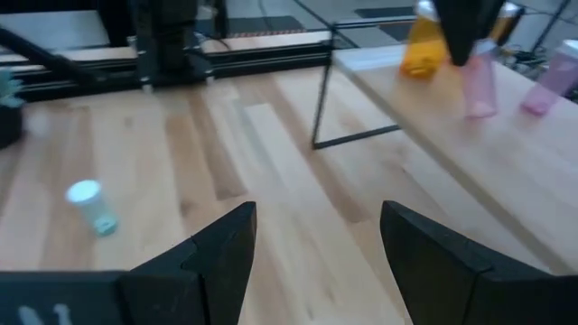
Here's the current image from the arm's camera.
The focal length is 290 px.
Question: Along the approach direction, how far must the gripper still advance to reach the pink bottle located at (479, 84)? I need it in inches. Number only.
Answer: 6.2

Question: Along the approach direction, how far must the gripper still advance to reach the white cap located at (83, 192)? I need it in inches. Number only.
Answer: 5.8

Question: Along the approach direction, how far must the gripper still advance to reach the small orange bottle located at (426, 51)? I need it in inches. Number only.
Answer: 8.3

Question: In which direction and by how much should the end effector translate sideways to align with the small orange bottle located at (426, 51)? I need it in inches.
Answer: right 4.7

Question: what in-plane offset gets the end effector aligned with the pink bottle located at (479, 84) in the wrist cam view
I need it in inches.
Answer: right 5.8, then up 1.3

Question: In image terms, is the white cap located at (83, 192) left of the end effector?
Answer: Yes.

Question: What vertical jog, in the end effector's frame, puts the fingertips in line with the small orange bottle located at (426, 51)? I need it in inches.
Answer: up 2.3

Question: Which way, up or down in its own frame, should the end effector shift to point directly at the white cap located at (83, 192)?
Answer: down

